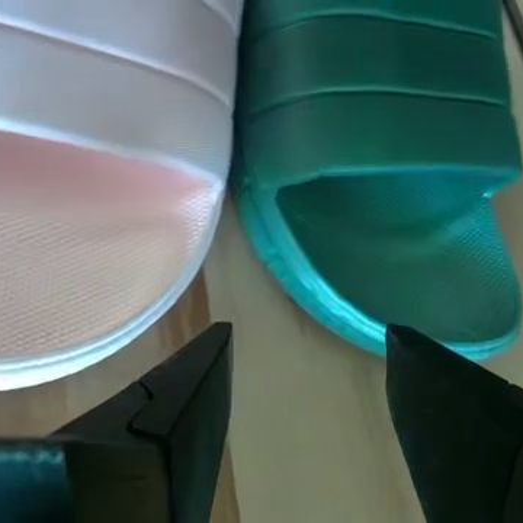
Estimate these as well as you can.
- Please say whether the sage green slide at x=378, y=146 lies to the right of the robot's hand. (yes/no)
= yes
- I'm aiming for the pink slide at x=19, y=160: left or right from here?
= left
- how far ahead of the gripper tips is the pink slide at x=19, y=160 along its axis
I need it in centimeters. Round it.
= 3
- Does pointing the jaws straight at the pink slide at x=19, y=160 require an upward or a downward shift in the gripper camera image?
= up
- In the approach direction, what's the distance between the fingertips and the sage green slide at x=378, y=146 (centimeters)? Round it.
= 6
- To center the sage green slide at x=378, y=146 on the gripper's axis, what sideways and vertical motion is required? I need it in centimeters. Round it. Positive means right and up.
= (2, 4)
